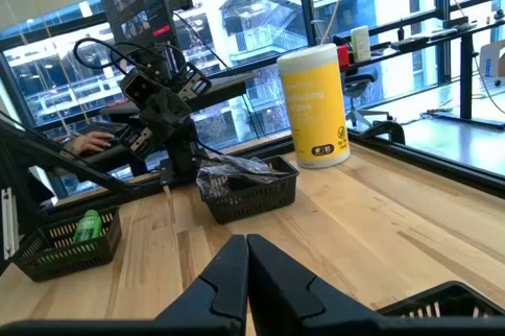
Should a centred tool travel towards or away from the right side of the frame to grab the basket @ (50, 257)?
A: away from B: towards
A

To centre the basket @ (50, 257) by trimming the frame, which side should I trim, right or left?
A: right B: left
A

